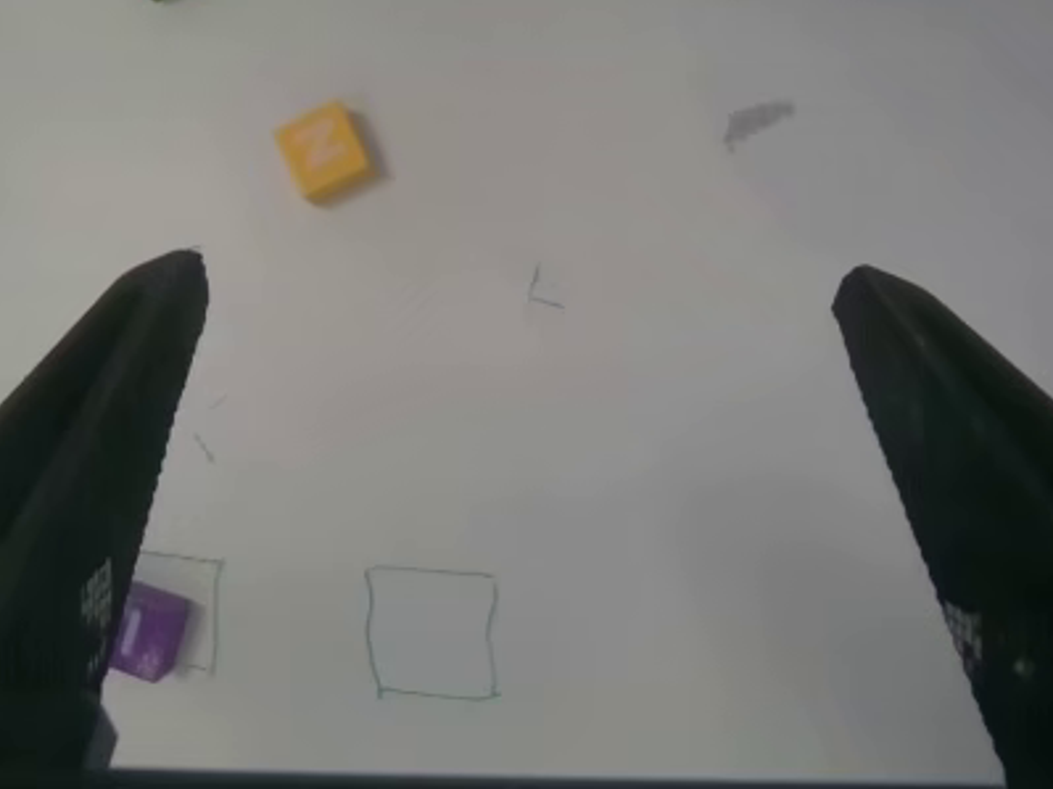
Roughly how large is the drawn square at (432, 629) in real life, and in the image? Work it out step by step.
Real span ≈ 4.7 cm
Opposite edges: (432, 571), (432, 695)
Apparent span = 695 − 571 = 124 px
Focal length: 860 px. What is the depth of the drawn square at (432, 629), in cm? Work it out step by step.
Distance from the camera = focal length × real span ÷ apparent span = 860 × 4.7 ÷ 124 = 32.6 cm
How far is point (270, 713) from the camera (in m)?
0.331
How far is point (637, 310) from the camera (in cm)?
33.0
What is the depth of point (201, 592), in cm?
33.8
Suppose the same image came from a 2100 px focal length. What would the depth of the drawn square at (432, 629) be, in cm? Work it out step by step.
Distance from the camera = focal length × real span ÷ apparent span = 2100 × 4.7 ÷ 124 = 79.6 cm
